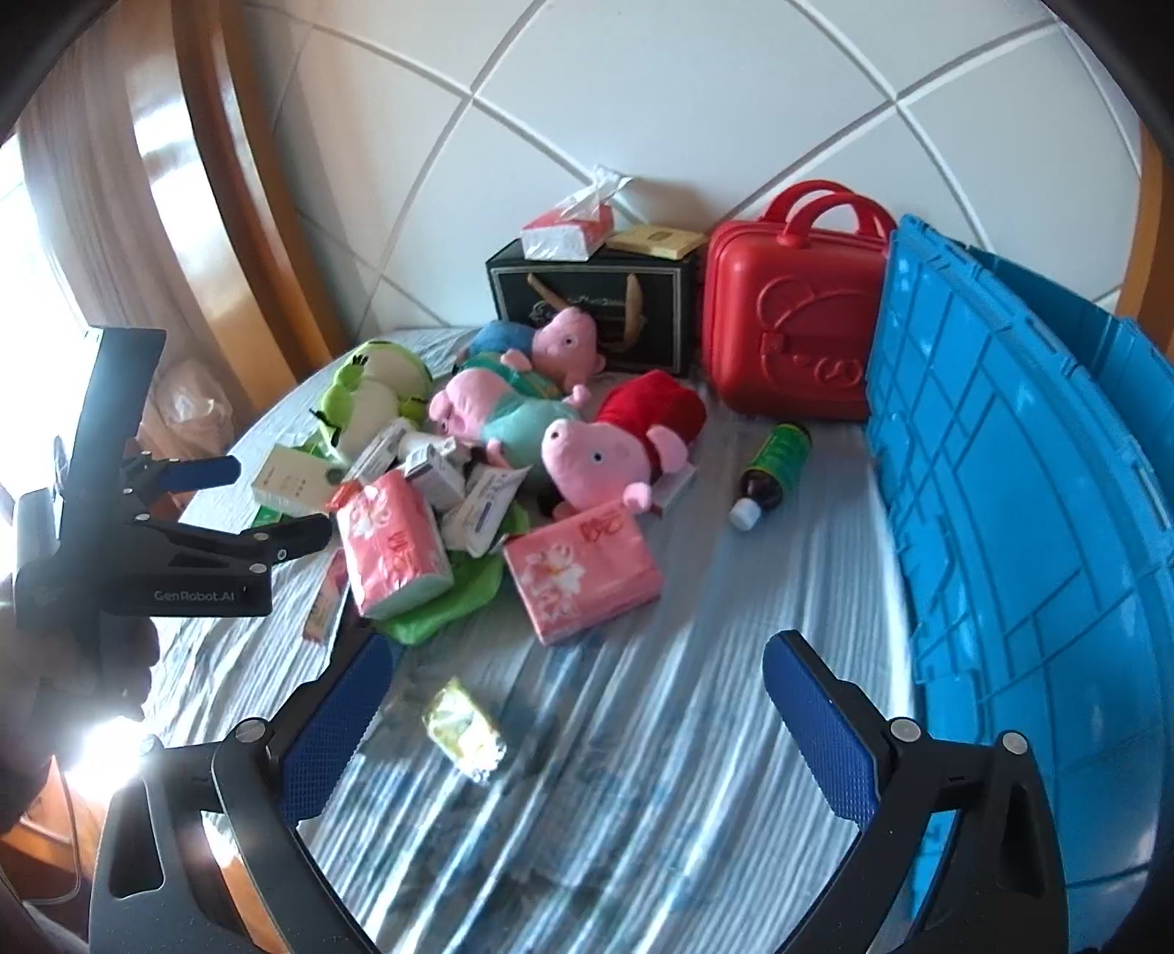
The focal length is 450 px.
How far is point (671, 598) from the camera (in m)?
0.403
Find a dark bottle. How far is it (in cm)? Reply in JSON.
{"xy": [772, 475], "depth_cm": 42.4}
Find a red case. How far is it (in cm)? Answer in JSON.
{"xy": [792, 293], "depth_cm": 39.4}
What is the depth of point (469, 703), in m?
0.335
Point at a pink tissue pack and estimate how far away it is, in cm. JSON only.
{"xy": [580, 571], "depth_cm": 37.2}
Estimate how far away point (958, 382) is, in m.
0.218
